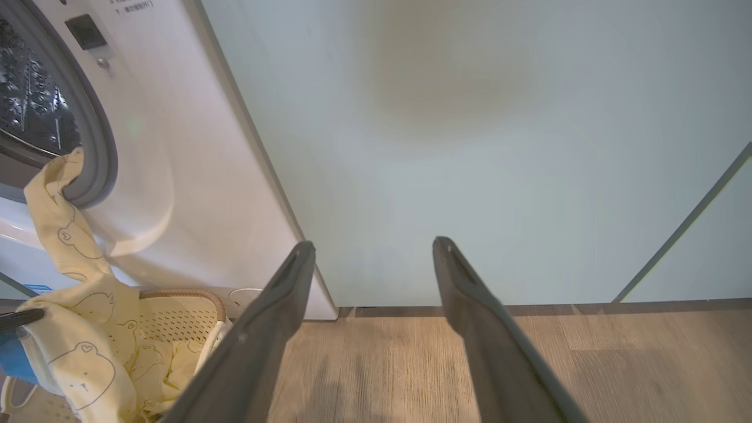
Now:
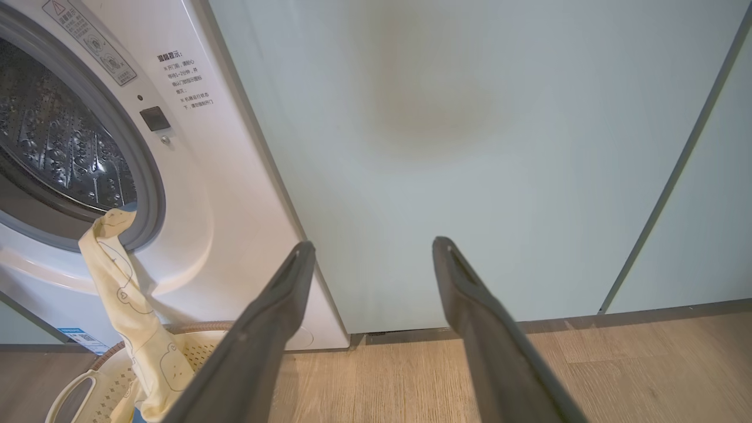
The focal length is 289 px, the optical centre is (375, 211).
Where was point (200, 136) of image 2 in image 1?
[140, 55]
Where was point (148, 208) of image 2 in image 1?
[96, 153]
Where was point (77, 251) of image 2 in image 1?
[23, 201]
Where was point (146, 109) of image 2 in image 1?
[73, 18]
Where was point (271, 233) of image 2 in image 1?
[245, 192]
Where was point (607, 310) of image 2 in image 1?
[622, 299]
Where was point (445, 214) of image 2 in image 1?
[460, 181]
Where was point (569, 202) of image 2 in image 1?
[616, 175]
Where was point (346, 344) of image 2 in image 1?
[334, 316]
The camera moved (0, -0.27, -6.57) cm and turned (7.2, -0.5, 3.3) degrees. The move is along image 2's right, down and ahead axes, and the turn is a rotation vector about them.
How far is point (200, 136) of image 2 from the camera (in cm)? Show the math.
Match in image 1: (140, 55)
Lens distortion: too large to triangulate
Estimated depth ≈ 27.3 cm
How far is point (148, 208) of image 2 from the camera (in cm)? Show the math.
Match in image 1: (96, 153)
Lens distortion: too large to triangulate
Estimated depth ≈ 35.7 cm
